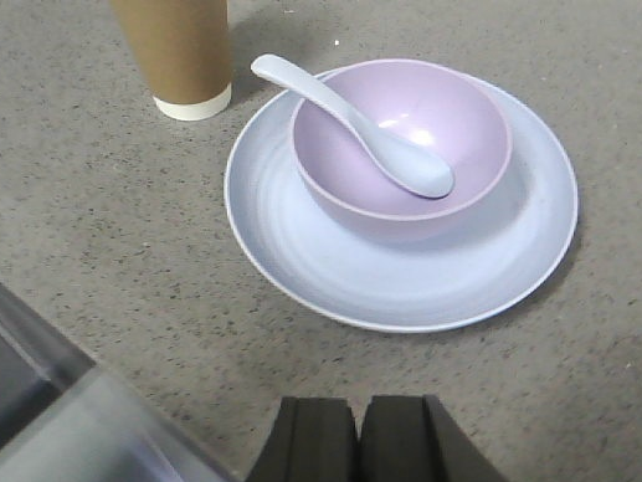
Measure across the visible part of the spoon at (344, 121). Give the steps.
Actual size ~ 14.8 cm
Edges: (254, 59), (448, 192)
Size in pixels = sqrt((448 - 254)**2 + (192 - 59)**2) = 235 px
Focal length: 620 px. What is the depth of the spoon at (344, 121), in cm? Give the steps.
Depth = focal length * actual size / size in pixels = 620 * 14.8 / 235 = 39.0 cm
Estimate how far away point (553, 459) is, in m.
0.325
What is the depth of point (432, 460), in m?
0.093
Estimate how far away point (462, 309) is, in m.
0.358
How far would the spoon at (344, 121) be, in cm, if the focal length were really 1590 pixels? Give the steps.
Depth = focal length * actual size / size in pixels = 1590 * 14.8 / 235 = 100.1 cm
